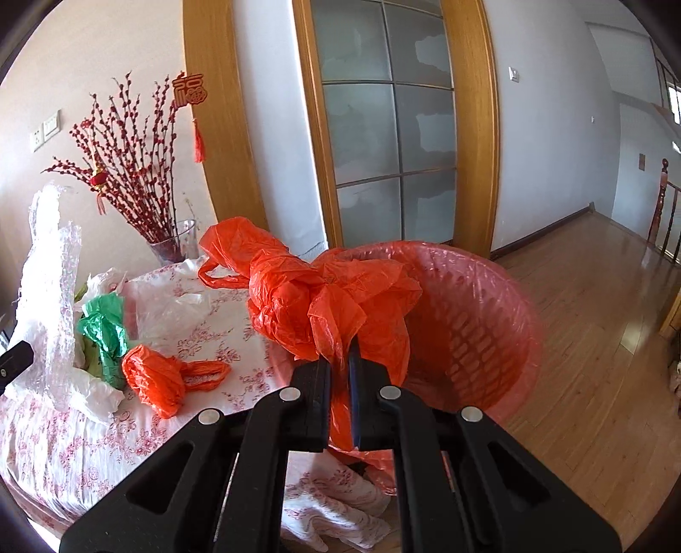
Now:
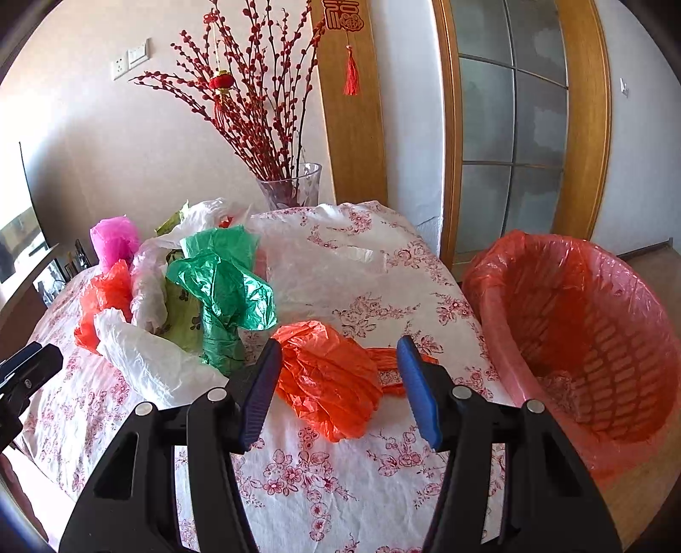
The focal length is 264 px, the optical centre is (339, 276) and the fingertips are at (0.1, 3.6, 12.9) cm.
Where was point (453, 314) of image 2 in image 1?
[254, 332]
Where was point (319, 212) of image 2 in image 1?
[183, 267]
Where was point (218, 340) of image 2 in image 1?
[108, 366]
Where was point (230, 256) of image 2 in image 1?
[109, 313]
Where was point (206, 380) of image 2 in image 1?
[102, 390]
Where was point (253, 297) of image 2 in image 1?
[120, 338]
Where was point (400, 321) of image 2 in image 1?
[217, 342]
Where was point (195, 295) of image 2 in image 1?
[94, 340]
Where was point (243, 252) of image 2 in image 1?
[116, 309]
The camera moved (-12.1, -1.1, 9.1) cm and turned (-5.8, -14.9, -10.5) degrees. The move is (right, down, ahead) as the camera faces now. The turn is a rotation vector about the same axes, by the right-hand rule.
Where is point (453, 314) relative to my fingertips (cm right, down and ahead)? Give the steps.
Match in image 1: (254, 332)
Lens distortion: too large to triangulate
Depth by eye ≈ 20.1 cm
Right of the camera ≈ 9.4 cm
Down from the camera ≈ 3.1 cm
Offset = (right, down, depth) − fingertips = (9.4, 3.1, 20.1) − (0.1, 3.6, 12.9) = (9.3, -0.5, 7.2) cm
If I closed now, would that point be between the fingertips? no
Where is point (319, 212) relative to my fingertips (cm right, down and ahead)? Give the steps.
Match in image 1: (183, 267)
Lens distortion: too large to triangulate
Depth by eye ≈ 35.6 cm
Right of the camera ≈ -2.8 cm
Down from the camera ≈ -8.8 cm
Offset = (right, down, depth) − fingertips = (-2.8, -8.8, 35.6) − (0.1, 3.6, 12.9) = (-2.9, -12.4, 22.7) cm
If I closed now, would that point be between the fingertips? no
